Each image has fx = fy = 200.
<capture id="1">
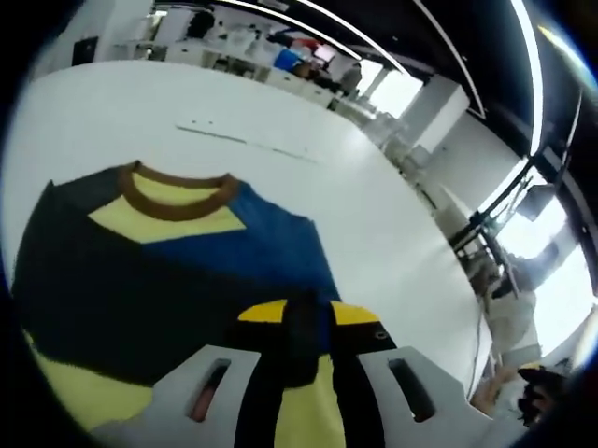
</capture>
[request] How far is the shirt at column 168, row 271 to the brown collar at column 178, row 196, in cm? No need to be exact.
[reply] Roughly 8 cm
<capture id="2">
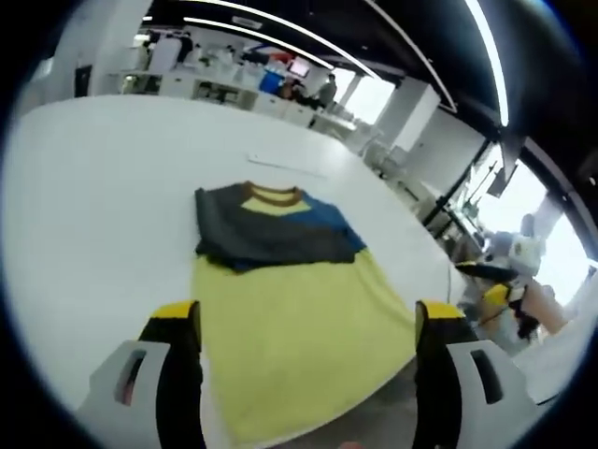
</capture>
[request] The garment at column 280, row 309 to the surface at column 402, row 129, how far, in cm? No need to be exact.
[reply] Roughly 450 cm
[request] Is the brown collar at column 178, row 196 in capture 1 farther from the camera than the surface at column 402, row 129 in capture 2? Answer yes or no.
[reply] No
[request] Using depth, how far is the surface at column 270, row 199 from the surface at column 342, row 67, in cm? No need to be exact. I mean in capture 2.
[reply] Roughly 874 cm
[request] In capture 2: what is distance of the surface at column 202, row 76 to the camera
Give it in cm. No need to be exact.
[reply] Roughly 153 cm
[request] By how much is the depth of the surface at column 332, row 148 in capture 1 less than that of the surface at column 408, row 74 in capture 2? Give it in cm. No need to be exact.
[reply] 293 cm
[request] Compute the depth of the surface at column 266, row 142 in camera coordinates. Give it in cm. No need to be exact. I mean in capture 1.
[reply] Roughly 34 cm
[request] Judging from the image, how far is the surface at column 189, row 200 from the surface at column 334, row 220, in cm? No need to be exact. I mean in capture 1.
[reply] Roughly 19 cm
